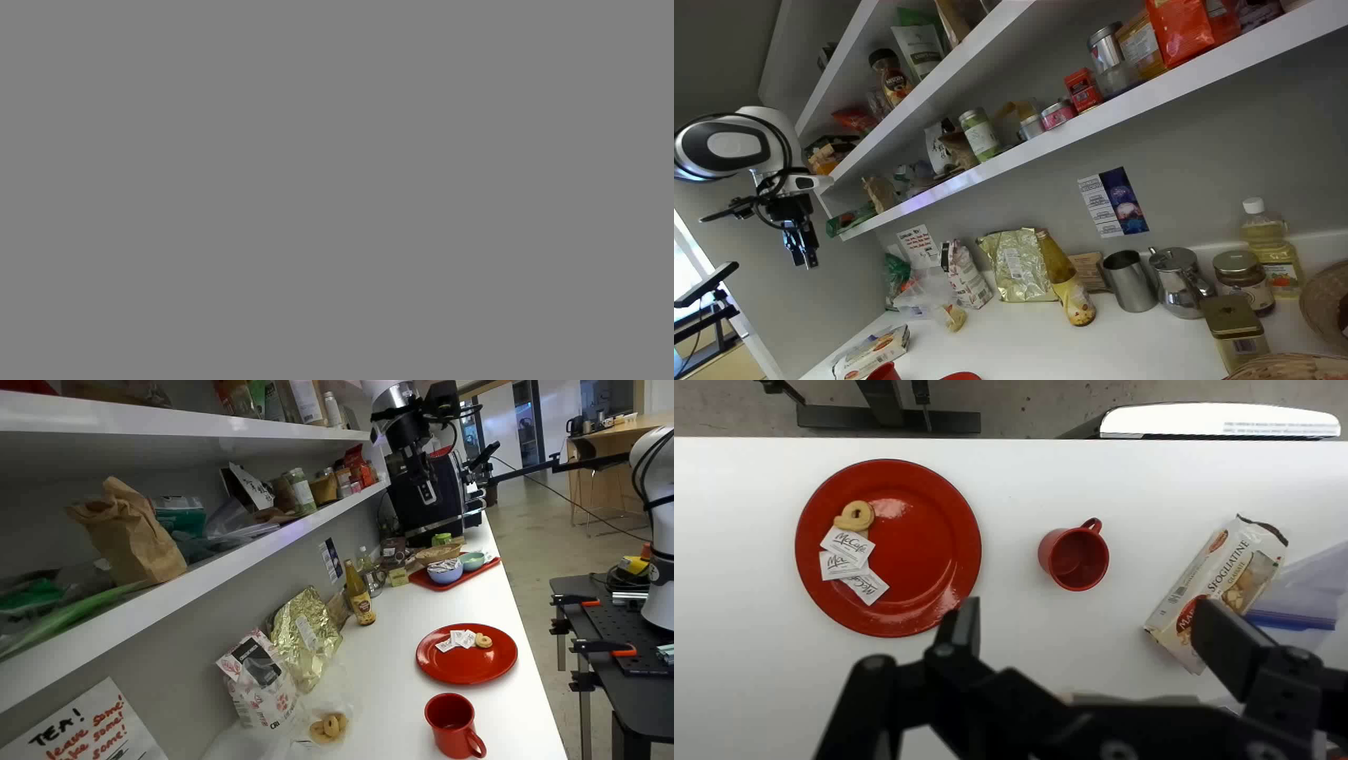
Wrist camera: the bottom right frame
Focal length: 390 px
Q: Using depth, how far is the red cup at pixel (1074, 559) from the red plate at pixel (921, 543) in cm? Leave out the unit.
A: 24.0
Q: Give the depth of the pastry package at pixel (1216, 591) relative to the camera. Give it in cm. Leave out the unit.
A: 60.6
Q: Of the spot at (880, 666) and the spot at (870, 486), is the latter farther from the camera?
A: yes
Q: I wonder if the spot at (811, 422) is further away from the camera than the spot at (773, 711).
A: yes
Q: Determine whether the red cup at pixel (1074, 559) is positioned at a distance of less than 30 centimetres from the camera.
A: no
